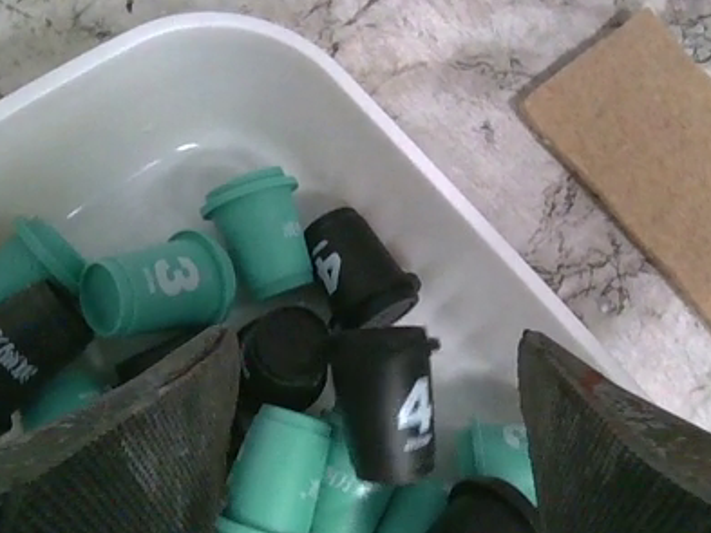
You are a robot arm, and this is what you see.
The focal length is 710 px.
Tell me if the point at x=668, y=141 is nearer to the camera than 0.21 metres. No.
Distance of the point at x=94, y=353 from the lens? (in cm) Depth: 23.4 centimetres.
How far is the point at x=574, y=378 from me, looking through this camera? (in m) 0.112 metres, roughly.
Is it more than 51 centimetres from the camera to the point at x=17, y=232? No.
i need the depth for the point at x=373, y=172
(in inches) The point at x=373, y=172 sits about 9.8 inches away.
